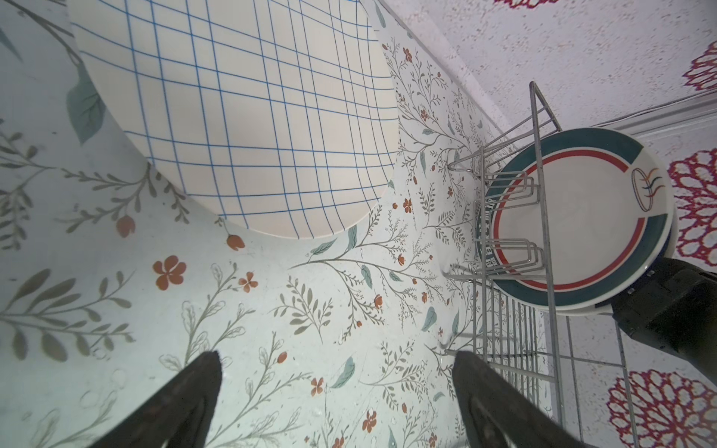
Operator: Sideways and up-down adjustment to point the claw at the checked plate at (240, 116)?
Robot: left: 6.8 centimeters / up: 7.1 centimeters
Operator: How far past the fingertips, in the pointing direction, is the checked plate?
Robot: 12.0 centimeters
